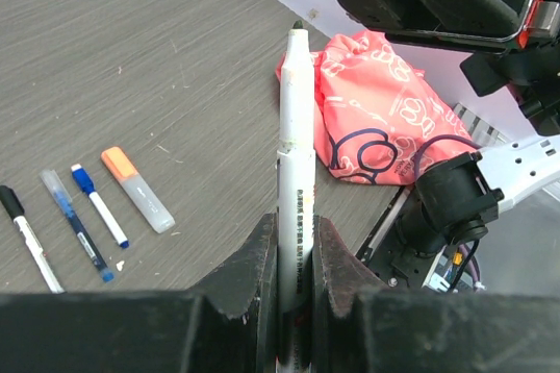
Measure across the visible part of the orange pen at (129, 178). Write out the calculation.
Physical span ≈ 11.4 cm
Opposite edges: (107, 149), (167, 228)
Span in pixels = √((167 - 107)² + (228 - 149)²) = 99 px
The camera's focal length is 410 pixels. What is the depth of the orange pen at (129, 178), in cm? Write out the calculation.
Distance = focal length × physical span / span in pixels = 410 × 11.4 / 99 = 47.2 cm
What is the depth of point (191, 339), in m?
0.04
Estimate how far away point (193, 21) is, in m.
0.64
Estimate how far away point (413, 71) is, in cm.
60.6
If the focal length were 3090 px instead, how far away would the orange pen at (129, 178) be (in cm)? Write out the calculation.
Distance = focal length × physical span / span in pixels = 3090 × 11.4 / 99 = 355.8 cm
